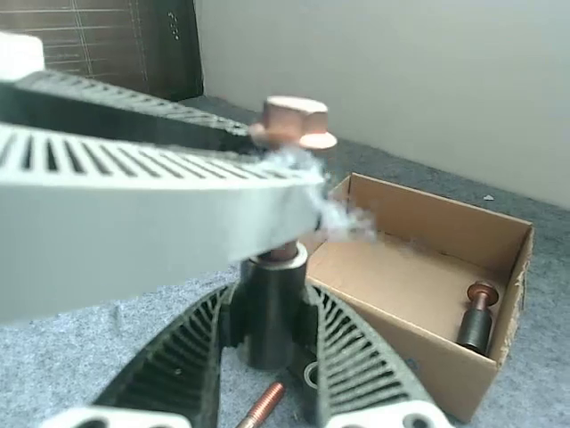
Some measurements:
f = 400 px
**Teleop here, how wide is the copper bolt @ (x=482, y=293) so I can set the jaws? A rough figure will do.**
Approx. 0.02 meters.

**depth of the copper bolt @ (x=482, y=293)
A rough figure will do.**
Approx. 0.28 meters.

